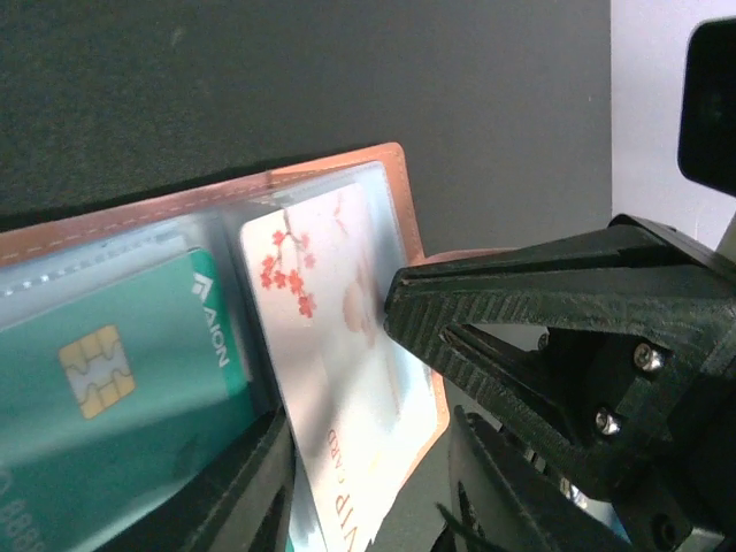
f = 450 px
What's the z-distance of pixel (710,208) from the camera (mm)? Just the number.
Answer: 550
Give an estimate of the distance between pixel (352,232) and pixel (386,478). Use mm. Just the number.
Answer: 70
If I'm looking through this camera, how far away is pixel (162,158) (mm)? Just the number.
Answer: 82
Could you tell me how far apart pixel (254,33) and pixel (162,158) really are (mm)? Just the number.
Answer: 38
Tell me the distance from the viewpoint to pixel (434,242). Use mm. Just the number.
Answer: 171
